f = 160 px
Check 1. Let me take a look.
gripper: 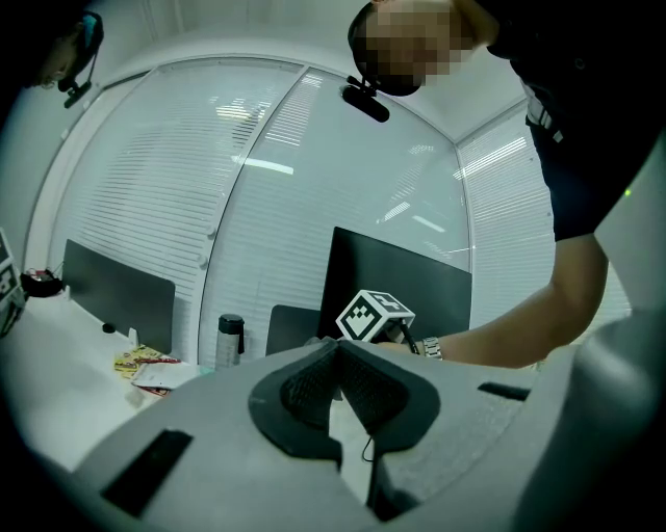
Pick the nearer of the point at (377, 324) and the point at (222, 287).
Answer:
the point at (377, 324)
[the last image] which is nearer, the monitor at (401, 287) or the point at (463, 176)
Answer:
the monitor at (401, 287)
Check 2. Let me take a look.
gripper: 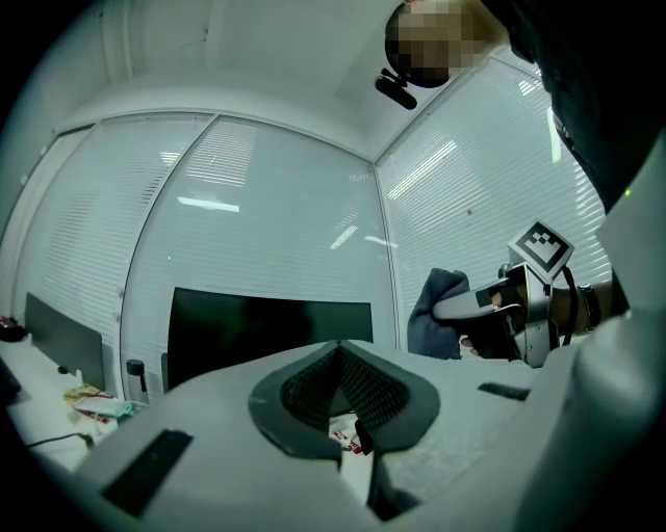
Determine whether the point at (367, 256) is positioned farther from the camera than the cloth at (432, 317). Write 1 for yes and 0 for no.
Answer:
1
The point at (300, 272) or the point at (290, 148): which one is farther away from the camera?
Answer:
the point at (290, 148)
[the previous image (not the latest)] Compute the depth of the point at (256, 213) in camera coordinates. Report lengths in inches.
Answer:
18.9 inches
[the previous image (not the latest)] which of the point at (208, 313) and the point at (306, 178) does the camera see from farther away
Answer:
the point at (306, 178)
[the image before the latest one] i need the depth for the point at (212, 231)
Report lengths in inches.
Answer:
16.2 inches
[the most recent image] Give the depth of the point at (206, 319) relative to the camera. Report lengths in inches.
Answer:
12.8 inches
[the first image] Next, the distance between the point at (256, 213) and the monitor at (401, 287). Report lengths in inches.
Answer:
19.6 inches
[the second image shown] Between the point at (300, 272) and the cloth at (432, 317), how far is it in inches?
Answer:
22.7 inches
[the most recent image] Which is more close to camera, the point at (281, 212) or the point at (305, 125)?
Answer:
the point at (281, 212)
